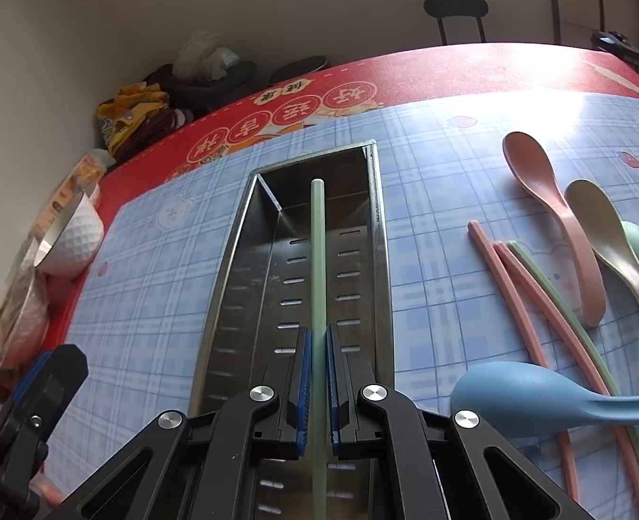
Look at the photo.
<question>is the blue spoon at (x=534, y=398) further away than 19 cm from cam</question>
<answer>No.</answer>
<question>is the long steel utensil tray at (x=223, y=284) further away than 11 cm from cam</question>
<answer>Yes.</answer>
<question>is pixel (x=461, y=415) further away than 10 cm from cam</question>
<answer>No.</answer>
